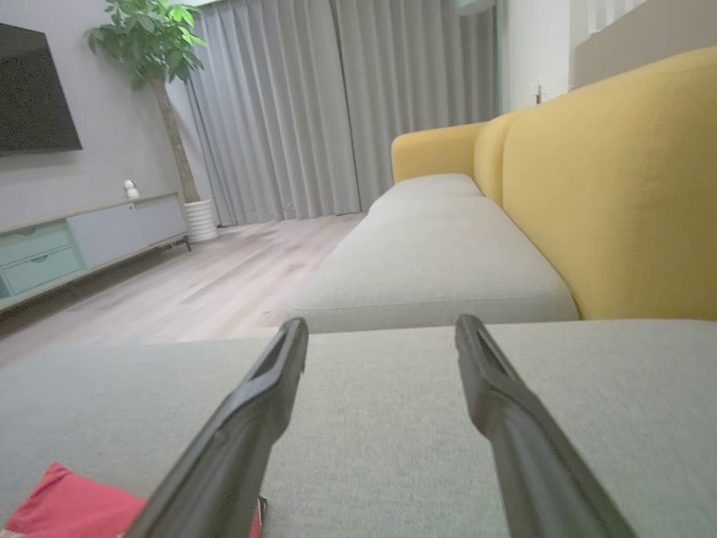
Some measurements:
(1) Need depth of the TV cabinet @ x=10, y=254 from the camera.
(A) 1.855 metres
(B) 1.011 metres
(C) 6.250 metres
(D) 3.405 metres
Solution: (A)
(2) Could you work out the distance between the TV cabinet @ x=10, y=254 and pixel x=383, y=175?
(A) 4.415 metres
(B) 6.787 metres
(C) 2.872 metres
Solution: (C)
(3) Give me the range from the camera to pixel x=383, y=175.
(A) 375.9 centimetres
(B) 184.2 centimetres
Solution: (A)
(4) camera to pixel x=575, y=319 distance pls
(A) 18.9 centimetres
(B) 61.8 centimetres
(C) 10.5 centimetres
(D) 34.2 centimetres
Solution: (B)
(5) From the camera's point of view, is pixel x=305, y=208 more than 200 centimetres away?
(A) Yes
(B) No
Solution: (A)
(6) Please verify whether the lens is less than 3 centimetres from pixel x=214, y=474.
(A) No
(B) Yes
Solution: (A)
